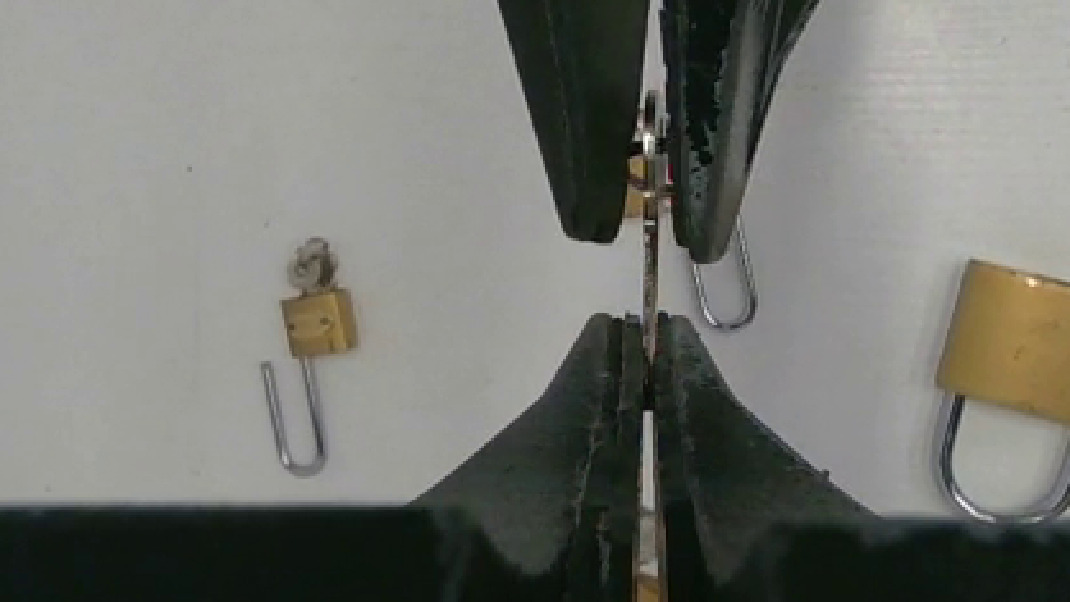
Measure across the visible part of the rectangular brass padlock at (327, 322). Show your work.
Real span: about 3.0 cm
Endpoints: (288, 330), (354, 317)
Span in the image = sqrt((354 - 288)^2 + (330 - 317)^2) = 67 px
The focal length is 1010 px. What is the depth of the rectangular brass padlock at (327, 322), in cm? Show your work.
Depth = focal length * real span / span in the image = 1010 * 3.0 / 67 = 45.2 cm
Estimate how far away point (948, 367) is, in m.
0.377
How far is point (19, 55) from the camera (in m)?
0.463
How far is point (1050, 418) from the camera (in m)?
0.368
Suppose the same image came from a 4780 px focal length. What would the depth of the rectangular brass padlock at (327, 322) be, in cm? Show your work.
Depth = focal length * real span / span in the image = 4780 * 3.0 / 67 = 214.0 cm
